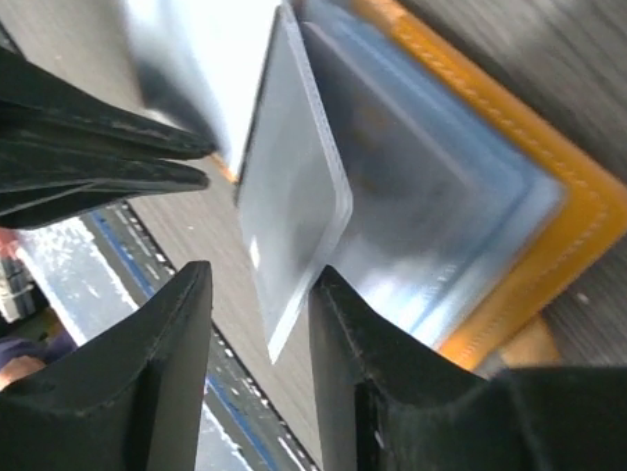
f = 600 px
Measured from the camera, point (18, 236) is 28.3 inches away.
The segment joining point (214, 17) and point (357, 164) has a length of 2.3 inches.
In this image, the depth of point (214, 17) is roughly 6.2 inches.
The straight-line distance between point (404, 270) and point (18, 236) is 27.1 inches.
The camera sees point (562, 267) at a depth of 4.9 inches.
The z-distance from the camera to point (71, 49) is 11.0 inches.
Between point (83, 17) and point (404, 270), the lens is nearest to point (404, 270).
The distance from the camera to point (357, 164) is 5.6 inches.
